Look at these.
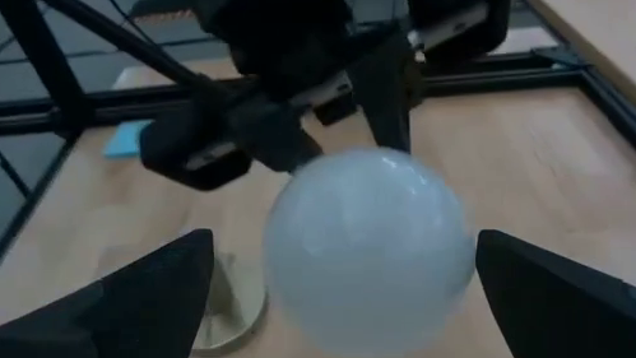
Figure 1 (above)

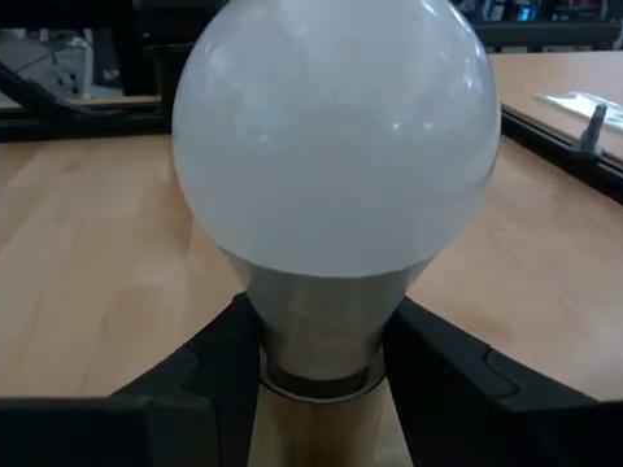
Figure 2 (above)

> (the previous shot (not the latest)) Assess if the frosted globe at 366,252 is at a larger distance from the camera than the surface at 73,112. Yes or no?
No.
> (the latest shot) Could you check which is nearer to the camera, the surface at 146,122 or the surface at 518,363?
The surface at 518,363.
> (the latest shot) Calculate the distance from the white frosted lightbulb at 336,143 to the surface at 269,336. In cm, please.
4.9 centimeters.
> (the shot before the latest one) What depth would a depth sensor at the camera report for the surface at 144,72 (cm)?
70.4 centimeters.
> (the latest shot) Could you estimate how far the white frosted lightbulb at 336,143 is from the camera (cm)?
5.9 centimeters.
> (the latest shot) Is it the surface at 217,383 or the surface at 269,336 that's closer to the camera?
The surface at 217,383.
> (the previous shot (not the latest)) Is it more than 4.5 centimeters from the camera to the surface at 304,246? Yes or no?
Yes.
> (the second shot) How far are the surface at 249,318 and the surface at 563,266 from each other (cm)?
26.6 centimeters.
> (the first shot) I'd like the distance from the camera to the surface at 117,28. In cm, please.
50.5 centimeters.
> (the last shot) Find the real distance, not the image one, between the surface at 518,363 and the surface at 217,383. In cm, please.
4.9 centimeters.
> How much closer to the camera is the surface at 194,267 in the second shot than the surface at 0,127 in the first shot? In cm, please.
34.9 centimeters.
